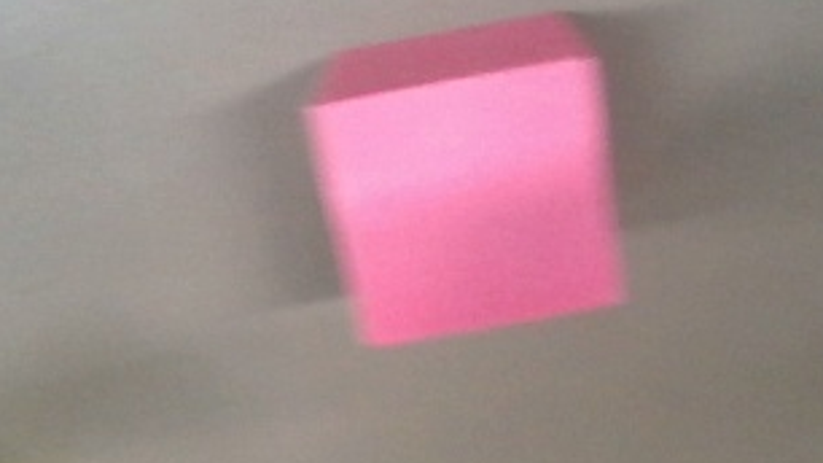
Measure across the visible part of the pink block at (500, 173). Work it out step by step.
Real size ≈ 6.3 cm
Edges: (327, 205), (605, 155)
Size in the image = √((605 − 327)² + (205 − 155)²) = 282 px
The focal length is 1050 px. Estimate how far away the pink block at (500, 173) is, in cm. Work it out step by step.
Distance = focal length × real size / size in the image = 1050 × 6.3 / 282 = 23.5 cm
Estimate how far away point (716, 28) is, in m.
0.281
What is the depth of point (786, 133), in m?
0.291
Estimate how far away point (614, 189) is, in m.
0.296
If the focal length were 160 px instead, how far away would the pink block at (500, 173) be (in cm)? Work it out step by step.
Distance = focal length × real size / size in the image = 160 × 6.3 / 282 = 3.6 cm
